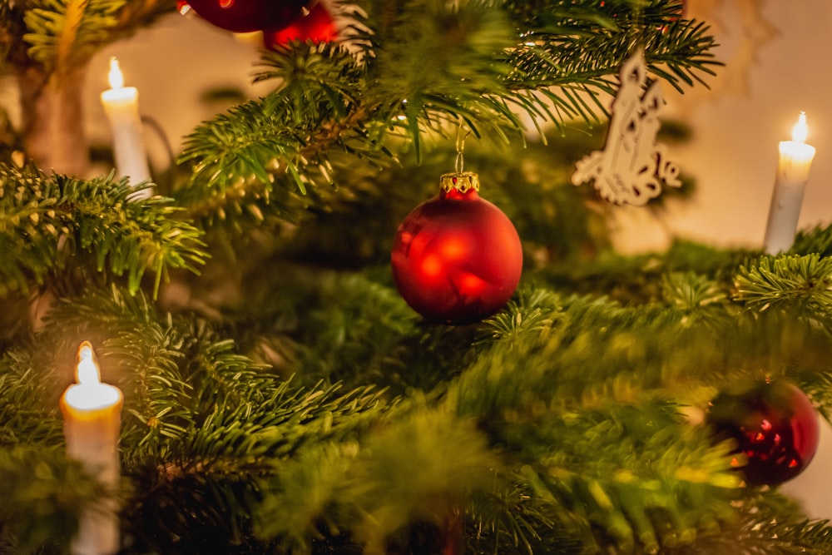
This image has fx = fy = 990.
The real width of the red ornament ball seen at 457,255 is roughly 5.8 cm.
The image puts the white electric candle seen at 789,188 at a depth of 54.1 cm.
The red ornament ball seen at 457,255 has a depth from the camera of 43.6 cm.
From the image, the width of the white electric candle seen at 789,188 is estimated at 1.6 cm.
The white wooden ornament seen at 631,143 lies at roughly 49.2 cm from the camera.
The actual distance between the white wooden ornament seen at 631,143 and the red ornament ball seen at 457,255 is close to 12.0 cm.
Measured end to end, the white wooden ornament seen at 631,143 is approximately 7.5 cm.
